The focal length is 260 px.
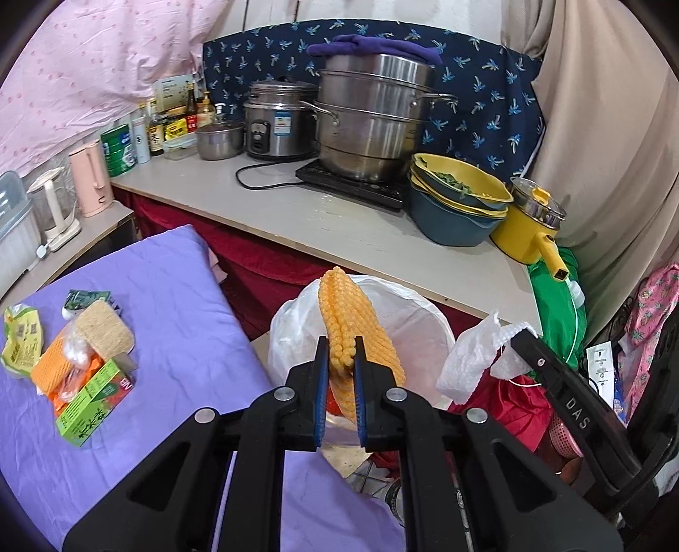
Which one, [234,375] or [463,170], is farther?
[463,170]

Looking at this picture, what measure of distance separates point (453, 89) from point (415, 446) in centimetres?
93.6

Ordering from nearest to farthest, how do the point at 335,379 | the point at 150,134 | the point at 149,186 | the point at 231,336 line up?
the point at 335,379, the point at 231,336, the point at 149,186, the point at 150,134

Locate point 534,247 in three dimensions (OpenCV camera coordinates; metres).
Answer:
(0.447, -0.065, 0.481)

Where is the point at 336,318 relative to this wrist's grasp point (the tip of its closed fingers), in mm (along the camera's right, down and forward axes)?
(-2, -13, 0)

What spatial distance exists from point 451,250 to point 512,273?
158 millimetres

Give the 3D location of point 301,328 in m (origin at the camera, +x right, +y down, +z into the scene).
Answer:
(-0.052, 0.069, 0.333)

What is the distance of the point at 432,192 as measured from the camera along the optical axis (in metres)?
0.456

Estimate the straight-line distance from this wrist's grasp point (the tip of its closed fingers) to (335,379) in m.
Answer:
0.019

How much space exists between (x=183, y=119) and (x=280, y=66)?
452mm

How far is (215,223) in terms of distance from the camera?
0.626 meters

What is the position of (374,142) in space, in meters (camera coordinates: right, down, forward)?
(0.072, -0.289, 0.512)

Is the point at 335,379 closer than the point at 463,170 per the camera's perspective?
Yes

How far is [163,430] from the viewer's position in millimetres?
220

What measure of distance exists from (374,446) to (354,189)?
576 millimetres

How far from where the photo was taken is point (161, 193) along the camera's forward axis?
56.7 cm

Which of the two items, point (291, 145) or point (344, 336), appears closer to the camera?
point (344, 336)

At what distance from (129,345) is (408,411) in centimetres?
40.0

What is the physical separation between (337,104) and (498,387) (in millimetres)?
802

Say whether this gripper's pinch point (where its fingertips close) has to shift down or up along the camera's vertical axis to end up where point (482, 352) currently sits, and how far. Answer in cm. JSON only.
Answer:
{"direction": "down", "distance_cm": 2.4}

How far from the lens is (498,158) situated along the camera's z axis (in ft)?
2.026

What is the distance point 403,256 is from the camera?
471mm

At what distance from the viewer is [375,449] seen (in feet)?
0.205

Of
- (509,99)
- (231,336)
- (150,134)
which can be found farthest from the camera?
(150,134)

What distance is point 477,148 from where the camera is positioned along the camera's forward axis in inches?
25.63

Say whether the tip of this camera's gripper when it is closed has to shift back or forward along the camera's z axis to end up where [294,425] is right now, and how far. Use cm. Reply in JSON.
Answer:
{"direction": "back", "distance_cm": 6.4}

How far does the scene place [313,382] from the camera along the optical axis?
0.084 m
